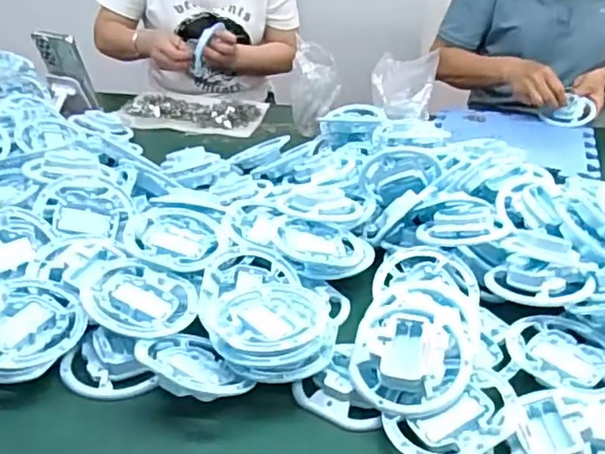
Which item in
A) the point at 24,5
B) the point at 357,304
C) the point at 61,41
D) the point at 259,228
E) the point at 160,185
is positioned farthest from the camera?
the point at 24,5

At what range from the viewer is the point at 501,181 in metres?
0.794

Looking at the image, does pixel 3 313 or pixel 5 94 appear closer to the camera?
pixel 3 313

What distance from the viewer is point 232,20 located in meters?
1.475

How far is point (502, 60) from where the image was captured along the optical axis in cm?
129.2

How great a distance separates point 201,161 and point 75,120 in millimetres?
289

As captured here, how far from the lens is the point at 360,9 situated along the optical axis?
1.765 m

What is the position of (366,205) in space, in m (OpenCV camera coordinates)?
(0.081, -0.027, 0.784)

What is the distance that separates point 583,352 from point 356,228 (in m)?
0.293

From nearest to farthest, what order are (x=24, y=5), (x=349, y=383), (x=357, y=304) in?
1. (x=349, y=383)
2. (x=357, y=304)
3. (x=24, y=5)

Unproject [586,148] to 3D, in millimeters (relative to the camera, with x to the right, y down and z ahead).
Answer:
(521, -144, 1121)

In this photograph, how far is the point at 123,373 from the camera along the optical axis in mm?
554

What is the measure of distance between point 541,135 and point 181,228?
796mm

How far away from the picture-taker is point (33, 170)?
76.1 centimetres

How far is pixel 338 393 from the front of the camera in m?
0.529

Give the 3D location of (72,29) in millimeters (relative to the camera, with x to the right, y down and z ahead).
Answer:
(-565, -485, 1552)

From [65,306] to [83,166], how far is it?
227 millimetres

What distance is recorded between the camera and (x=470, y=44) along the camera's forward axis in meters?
1.434

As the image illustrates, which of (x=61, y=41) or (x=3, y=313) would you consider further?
(x=61, y=41)

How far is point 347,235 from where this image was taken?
733 mm

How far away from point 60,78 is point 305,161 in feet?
1.719

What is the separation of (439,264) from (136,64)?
3.976 feet

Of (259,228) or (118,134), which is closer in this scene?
(259,228)
